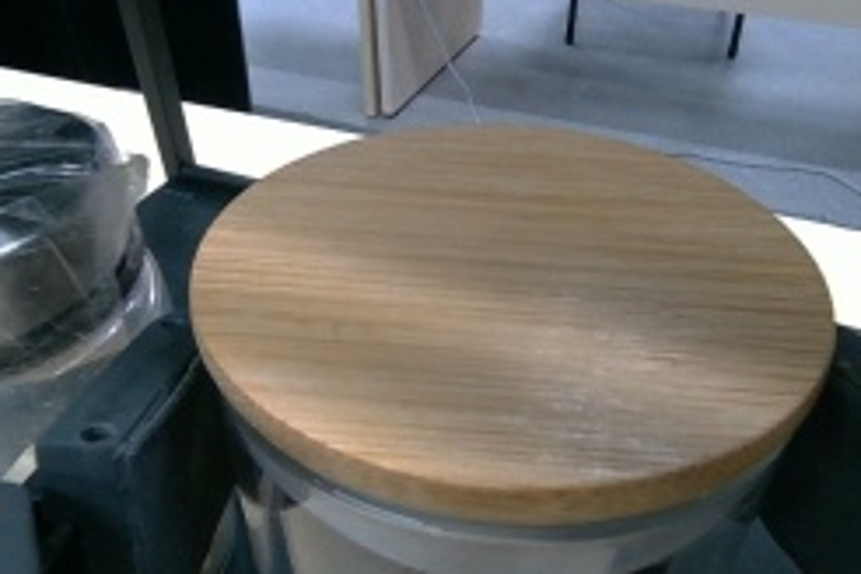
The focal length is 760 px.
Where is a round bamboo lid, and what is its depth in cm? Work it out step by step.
Location: (512, 316)
Edge pixels: (197, 325), (831, 325)
Span in pixels = 831 - 197 = 634 px
True span: about 5.4 cm
Distance from the camera = focal length * true span / span in pixels = 760 * 5.4 / 634 = 6.5 cm
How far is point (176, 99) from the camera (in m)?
0.30
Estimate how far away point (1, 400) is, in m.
0.11
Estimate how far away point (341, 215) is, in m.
0.08
